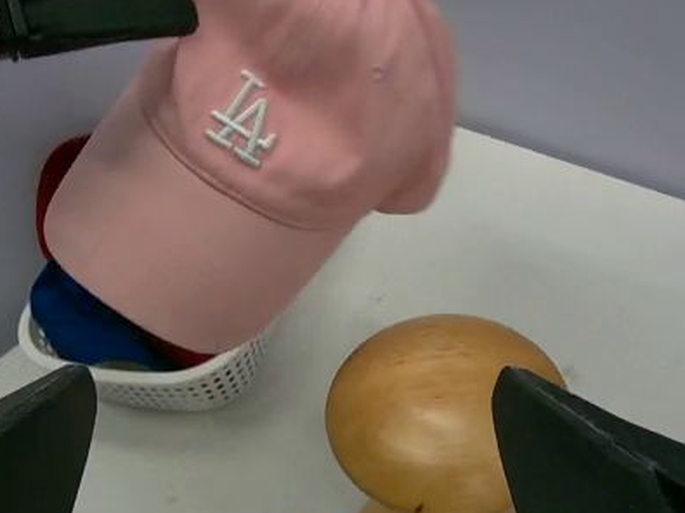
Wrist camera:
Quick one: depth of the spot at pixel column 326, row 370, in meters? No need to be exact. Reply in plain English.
It's about 0.64m away.
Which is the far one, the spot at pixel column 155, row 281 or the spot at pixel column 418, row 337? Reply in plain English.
The spot at pixel column 418, row 337, I'd say.
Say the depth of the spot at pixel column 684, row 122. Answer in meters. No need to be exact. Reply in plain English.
Its depth is about 0.69m.
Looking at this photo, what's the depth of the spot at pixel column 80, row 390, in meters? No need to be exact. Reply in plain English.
It's about 0.14m away.
